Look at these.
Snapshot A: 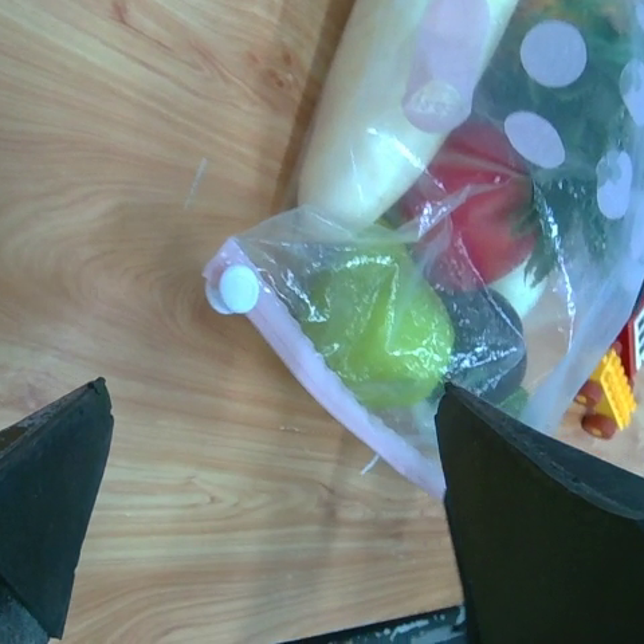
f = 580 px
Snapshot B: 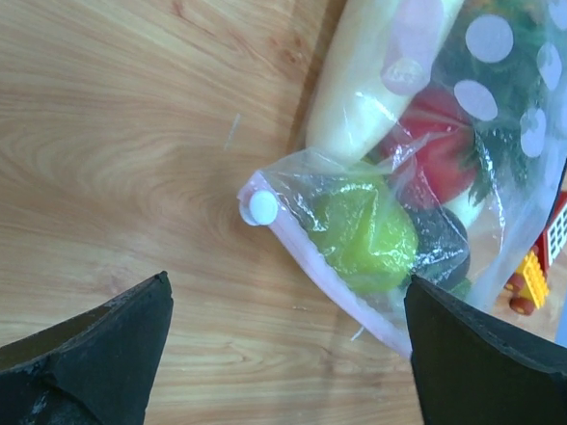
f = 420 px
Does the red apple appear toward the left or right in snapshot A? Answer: Right
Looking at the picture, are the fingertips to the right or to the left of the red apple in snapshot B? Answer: Left
